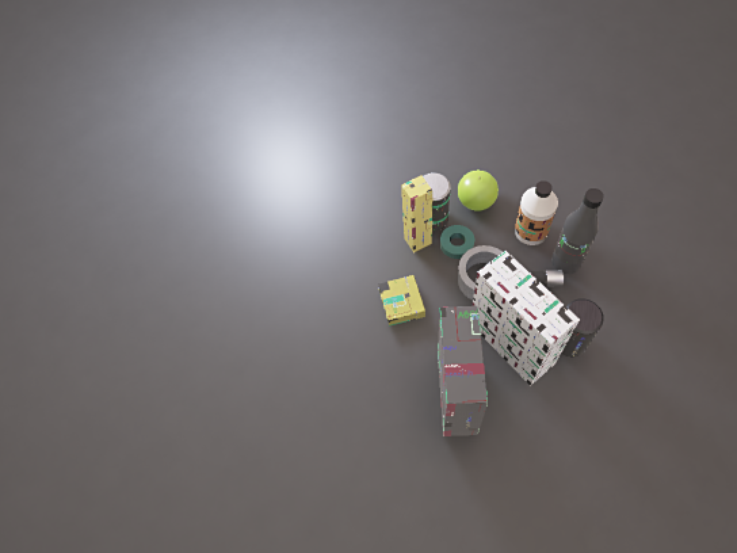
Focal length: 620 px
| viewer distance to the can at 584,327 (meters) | 1.04 |
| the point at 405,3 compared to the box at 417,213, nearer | box at 417,213 |
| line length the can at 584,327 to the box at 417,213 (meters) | 0.36 |
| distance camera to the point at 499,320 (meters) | 1.06 |
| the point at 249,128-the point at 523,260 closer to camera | point at 523,260 |
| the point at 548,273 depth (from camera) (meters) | 1.20 |
